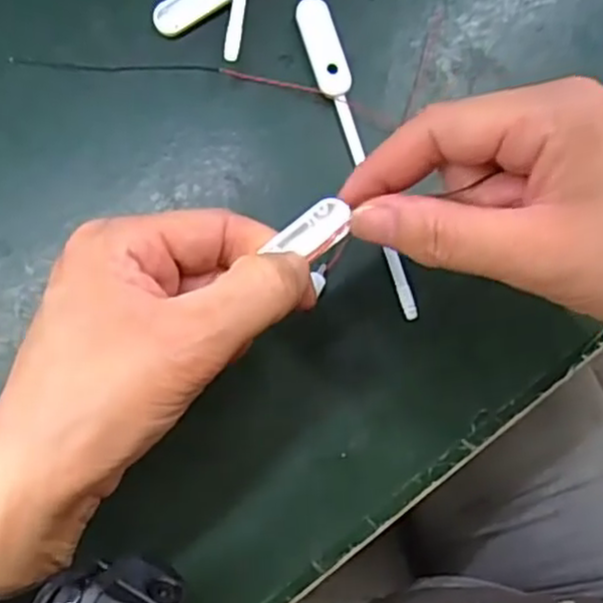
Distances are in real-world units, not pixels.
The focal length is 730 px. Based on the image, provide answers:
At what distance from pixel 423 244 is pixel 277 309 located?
5.2 centimetres

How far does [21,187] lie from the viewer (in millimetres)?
309

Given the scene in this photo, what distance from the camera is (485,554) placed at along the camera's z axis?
0.453 metres

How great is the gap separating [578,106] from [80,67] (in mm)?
209

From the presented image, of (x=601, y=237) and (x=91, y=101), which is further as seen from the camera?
(x=91, y=101)

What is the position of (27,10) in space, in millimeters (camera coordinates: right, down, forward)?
(-118, -125, 316)

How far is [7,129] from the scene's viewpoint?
0.312 meters

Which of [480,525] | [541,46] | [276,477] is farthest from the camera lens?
[480,525]

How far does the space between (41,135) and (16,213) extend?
0.117ft

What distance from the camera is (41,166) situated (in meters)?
0.311

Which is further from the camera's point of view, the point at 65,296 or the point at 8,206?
the point at 8,206

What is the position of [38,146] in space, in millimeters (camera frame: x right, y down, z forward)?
(-113, -66, 312)

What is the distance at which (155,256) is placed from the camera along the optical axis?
23.6cm

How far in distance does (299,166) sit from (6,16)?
14.2 cm

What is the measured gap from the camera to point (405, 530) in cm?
49.3

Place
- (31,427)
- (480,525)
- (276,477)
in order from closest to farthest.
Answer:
(31,427)
(276,477)
(480,525)

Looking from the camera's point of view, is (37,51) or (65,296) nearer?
(65,296)

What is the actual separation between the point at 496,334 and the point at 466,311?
17 mm

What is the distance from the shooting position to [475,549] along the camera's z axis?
1.496 feet

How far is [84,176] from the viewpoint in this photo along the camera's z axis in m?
0.313

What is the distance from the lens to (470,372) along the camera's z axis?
1.023 feet

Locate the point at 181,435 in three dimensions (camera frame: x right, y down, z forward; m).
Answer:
(-0.049, 0.055, 0.297)

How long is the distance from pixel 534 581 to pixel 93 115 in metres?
0.366
